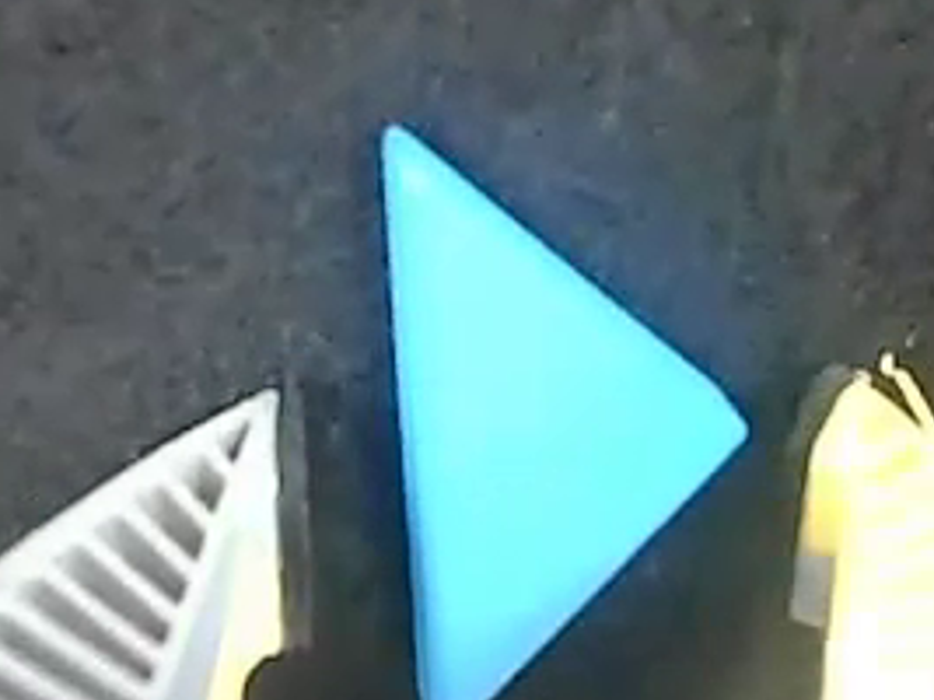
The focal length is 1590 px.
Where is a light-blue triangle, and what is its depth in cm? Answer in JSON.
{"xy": [557, 428], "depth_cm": 10.9}
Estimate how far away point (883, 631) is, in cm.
9.5
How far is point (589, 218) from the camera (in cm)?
11.0
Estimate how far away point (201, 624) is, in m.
0.097
